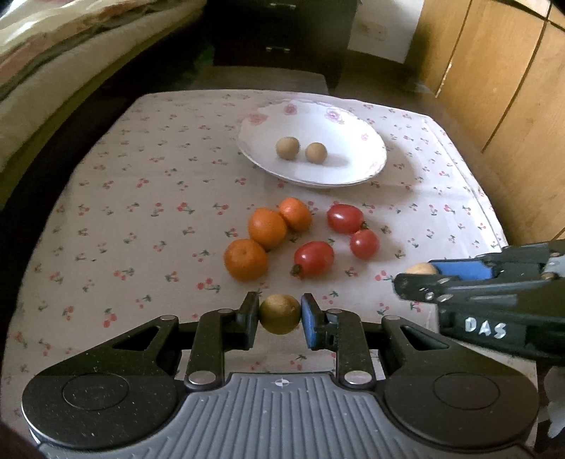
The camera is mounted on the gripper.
Does pixel (401, 307) lie beyond 40 cm of the camera? (yes/no)
No.

Find the distance between pixel (177, 81) and the camera. I need it in centimeters.
60.7

what is distance of pixel (96, 269) to the camera
I need it in centimeters.
19.9

Pixel (439, 248) from pixel (502, 180), distance, in centimeters?
67.0

How far from pixel (96, 269) is pixel (401, 307), in centimeters?
28.3

